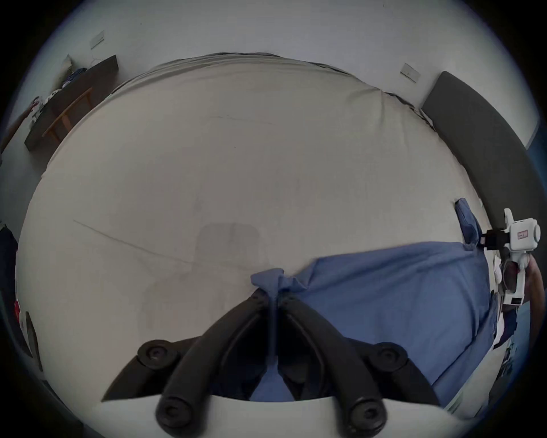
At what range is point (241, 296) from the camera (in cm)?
12.0

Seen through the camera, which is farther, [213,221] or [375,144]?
[375,144]

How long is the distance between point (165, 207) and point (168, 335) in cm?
12.2

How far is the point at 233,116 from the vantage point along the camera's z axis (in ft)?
0.741

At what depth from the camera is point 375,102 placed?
1.407ft

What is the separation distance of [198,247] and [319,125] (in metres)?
0.265

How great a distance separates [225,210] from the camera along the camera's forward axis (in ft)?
0.494

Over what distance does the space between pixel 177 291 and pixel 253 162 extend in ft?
0.514

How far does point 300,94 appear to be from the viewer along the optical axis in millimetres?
307

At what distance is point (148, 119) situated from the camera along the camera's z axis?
211 mm

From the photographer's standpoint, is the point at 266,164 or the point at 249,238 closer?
the point at 249,238

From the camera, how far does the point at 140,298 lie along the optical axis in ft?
0.333

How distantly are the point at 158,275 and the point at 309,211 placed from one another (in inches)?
6.20

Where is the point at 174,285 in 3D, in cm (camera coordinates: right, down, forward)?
(-8.4, 5.6, 11.4)

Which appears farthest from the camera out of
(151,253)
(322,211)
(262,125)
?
(262,125)

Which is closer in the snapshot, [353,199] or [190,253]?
[190,253]

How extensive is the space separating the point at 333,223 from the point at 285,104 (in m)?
0.255

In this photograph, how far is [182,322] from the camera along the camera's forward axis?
0.333 ft

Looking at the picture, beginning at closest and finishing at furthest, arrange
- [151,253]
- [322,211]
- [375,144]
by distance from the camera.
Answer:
[151,253]
[322,211]
[375,144]

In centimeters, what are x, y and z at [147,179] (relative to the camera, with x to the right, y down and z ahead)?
(-15.4, -4.9, 15.4)

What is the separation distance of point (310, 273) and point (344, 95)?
0.519m

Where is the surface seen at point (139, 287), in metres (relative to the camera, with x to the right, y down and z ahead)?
(-0.123, 0.062, 0.105)

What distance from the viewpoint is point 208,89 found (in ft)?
0.915
